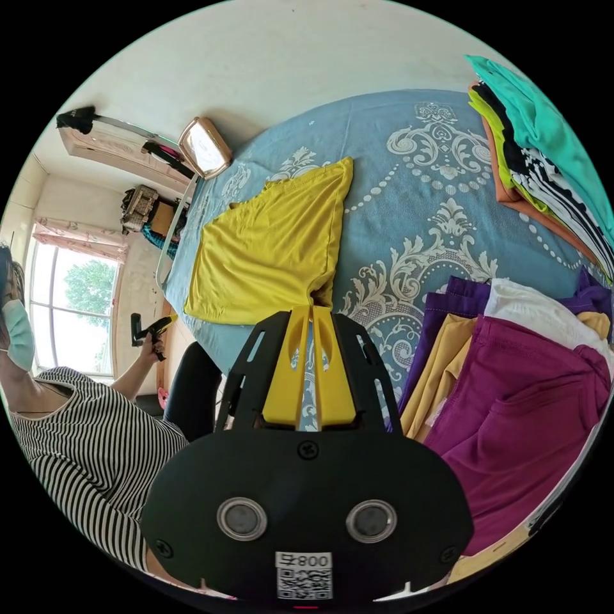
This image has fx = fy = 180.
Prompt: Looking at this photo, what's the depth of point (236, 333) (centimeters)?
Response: approximately 44.8 centimeters

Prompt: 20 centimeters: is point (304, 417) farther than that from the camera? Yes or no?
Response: yes

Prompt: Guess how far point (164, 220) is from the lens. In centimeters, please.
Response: approximately 178.1 centimeters

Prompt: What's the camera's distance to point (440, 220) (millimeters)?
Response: approximately 215 millimeters

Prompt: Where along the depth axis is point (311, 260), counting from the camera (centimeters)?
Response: approximately 34.1 centimeters

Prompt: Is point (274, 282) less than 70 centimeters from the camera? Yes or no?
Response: yes

